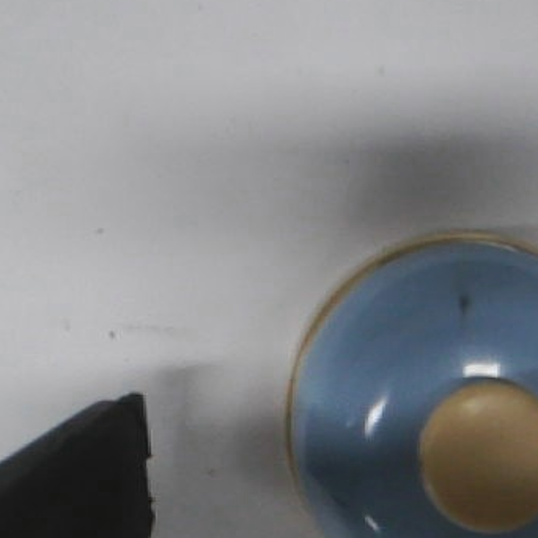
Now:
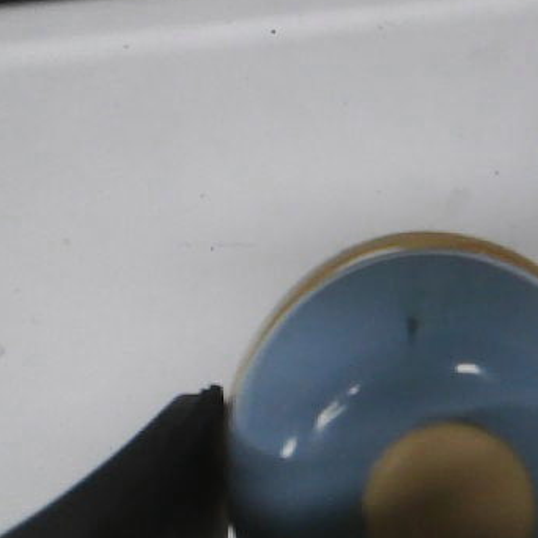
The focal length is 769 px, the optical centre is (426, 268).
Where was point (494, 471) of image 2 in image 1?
moved
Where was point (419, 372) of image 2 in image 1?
moved
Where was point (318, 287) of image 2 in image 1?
moved
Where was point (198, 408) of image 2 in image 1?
on the gripper
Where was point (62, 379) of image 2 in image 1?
out of view
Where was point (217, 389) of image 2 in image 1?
on the gripper
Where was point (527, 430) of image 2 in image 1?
moved
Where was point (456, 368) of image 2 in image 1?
moved
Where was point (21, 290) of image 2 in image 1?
out of view
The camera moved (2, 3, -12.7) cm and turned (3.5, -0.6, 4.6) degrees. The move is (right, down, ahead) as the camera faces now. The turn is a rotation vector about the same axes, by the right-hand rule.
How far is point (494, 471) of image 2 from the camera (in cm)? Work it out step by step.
In image 1: it moved, so can't triangulate
Estimated depth ≈ 8.9 cm
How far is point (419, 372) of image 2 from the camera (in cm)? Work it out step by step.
In image 1: it moved, so can't triangulate
Estimated depth ≈ 9.0 cm
